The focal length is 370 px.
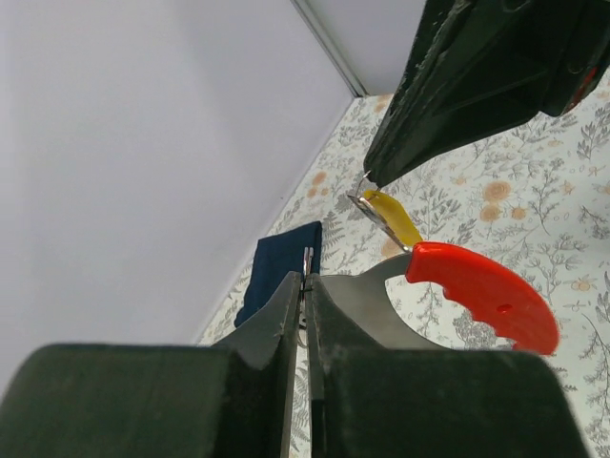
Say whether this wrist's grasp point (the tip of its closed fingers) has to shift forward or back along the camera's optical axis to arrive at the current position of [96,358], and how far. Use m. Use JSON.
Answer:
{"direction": "back", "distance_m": 0.115}

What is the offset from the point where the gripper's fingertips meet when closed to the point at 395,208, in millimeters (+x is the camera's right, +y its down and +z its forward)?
(45, -31, 23)

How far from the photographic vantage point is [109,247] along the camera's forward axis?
26.91 inches

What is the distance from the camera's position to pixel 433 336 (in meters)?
0.503

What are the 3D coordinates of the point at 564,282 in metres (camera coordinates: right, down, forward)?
(0.310, 0.059, 0.441)

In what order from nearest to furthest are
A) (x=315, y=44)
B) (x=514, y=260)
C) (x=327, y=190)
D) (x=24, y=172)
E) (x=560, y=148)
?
1. (x=514, y=260)
2. (x=560, y=148)
3. (x=24, y=172)
4. (x=327, y=190)
5. (x=315, y=44)

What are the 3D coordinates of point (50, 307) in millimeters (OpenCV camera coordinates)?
(-448, 129, 640)

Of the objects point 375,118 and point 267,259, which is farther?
point 375,118

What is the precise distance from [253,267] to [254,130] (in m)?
0.307

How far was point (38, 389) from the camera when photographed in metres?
0.032

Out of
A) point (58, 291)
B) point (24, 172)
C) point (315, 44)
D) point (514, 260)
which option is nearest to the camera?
point (514, 260)

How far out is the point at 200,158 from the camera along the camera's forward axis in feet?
2.505

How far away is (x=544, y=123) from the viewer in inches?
22.77

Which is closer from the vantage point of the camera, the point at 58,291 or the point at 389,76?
the point at 58,291

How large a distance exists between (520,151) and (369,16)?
439mm

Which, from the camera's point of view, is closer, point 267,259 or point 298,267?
point 298,267

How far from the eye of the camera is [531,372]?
0.110 feet

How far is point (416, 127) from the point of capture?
0.145 metres

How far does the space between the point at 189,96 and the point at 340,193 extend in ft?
1.181

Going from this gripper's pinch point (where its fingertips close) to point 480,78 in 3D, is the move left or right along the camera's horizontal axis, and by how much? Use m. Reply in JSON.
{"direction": "right", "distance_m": 0.072}

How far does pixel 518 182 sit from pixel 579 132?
11.0 cm

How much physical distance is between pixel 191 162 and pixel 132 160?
0.112m

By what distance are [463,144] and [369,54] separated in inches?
31.80

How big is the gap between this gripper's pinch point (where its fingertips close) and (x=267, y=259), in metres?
0.617

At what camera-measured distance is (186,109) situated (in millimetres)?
725

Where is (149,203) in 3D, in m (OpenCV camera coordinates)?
(-0.306, -0.059, 0.714)

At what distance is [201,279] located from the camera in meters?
0.816
